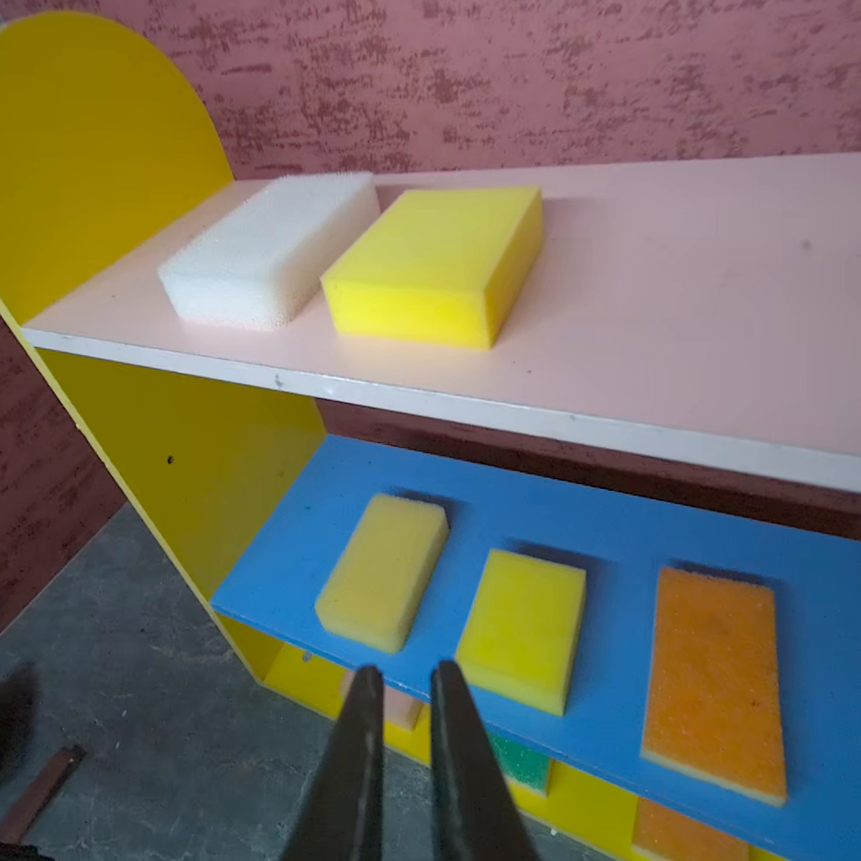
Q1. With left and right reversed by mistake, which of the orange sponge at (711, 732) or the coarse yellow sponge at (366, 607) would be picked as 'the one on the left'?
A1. the orange sponge

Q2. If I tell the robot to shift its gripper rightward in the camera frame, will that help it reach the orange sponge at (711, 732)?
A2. yes

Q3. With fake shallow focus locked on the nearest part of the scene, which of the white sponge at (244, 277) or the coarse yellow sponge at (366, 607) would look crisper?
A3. the white sponge

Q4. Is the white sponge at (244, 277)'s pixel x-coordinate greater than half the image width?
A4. no

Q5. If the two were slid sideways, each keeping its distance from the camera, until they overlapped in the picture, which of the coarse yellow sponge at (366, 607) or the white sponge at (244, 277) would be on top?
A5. the white sponge

